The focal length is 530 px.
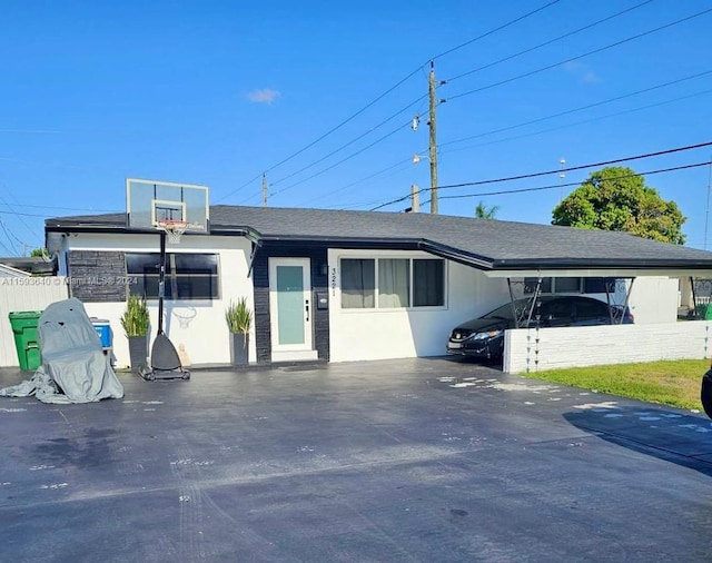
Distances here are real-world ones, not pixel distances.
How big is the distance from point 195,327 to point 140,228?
8.19 feet

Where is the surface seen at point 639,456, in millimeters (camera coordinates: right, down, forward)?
(2967, 1836, 5602)

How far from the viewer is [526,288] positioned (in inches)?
553

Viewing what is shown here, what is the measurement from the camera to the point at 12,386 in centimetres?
890

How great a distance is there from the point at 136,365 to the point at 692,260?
12.7 meters

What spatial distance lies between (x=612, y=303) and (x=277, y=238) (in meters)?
10.0

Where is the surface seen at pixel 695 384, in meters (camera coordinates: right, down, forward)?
(5.95, 1.80, 9.35)

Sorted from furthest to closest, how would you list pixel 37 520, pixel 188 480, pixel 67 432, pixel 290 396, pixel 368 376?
pixel 368 376 → pixel 290 396 → pixel 67 432 → pixel 188 480 → pixel 37 520

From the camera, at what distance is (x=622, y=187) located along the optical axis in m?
28.2

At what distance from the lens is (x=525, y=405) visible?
7969 mm

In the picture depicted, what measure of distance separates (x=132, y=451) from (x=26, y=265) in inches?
685

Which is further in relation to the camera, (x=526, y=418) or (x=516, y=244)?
(x=516, y=244)

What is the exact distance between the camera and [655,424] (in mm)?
6871

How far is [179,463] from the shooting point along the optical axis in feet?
17.0

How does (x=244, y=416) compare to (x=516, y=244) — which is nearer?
(x=244, y=416)

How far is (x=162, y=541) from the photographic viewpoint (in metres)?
3.56

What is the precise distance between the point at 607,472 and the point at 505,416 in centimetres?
222

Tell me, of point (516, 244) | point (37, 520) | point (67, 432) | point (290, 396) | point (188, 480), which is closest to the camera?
point (37, 520)

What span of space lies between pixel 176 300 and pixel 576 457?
27.9 feet

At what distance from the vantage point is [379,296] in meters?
12.9

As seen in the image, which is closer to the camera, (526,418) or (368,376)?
(526,418)

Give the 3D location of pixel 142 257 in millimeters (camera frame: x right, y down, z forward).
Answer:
(-4431, -497, 11117)

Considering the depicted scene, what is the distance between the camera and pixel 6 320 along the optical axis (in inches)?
440
